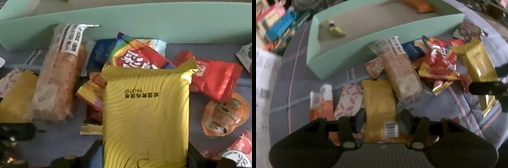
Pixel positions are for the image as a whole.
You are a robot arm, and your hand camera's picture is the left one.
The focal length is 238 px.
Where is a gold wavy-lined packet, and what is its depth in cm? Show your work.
Pixel: (145, 134)
Opposite edges: (102, 135), (188, 140)
Span in the image = sqrt((188 - 102)**2 + (140 - 135)**2) = 86 px
Actual span ~ 4.9 cm
Depth = focal length * actual span / span in the image = 238 * 4.9 / 86 = 13.6 cm
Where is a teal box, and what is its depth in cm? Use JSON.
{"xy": [134, 18], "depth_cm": 24.9}
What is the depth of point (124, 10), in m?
0.242
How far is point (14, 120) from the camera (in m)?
0.221
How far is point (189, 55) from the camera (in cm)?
24.2
